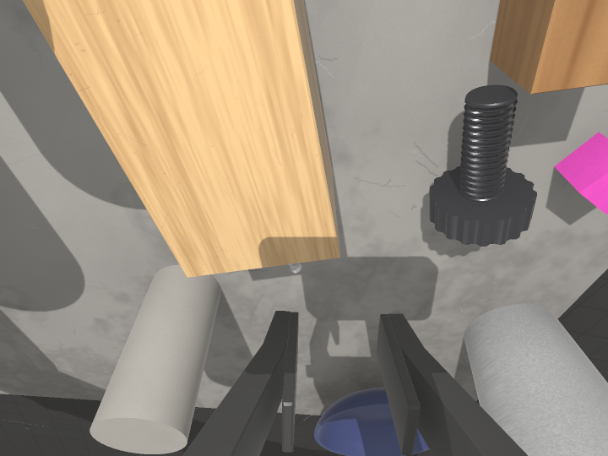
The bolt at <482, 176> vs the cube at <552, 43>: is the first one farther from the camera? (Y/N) Y
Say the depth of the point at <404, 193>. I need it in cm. About 17.0 centimeters from the camera.
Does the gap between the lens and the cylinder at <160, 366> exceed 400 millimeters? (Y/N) N
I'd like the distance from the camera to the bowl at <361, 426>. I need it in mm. Roughly 326 millimeters from the viewpoint.
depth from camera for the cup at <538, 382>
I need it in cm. Looks like 18.4 centimeters.
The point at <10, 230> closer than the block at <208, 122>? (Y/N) N
